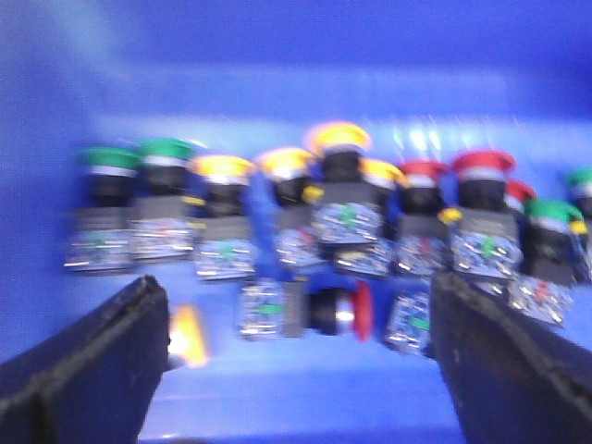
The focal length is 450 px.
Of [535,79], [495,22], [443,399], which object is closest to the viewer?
[443,399]

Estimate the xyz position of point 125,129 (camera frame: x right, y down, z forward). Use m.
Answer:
(-0.120, -0.051, 0.320)

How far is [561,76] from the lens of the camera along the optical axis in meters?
0.364

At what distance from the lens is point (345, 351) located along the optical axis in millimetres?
290

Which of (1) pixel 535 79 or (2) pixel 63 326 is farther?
(1) pixel 535 79

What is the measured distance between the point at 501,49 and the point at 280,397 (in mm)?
290

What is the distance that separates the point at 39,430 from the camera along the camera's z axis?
62mm

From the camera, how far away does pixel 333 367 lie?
11.29 inches

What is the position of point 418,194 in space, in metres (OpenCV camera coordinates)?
(0.079, -0.004, 0.296)

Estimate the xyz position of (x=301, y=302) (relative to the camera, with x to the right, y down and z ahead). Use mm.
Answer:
(3, 59, 268)

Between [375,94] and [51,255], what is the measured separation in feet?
0.809

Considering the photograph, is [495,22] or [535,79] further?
[535,79]

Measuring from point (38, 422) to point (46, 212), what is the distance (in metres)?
0.228

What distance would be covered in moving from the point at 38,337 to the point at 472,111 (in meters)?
0.327

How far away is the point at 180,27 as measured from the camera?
1.010 feet

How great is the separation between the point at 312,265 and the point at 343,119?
0.119 m

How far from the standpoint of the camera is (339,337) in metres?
0.293

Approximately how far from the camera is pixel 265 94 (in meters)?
0.340

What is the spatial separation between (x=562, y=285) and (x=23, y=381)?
298mm

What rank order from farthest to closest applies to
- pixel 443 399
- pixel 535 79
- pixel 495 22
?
pixel 535 79
pixel 495 22
pixel 443 399

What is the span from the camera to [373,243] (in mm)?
258

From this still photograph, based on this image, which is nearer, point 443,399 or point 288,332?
point 288,332

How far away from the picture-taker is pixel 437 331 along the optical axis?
0.356ft
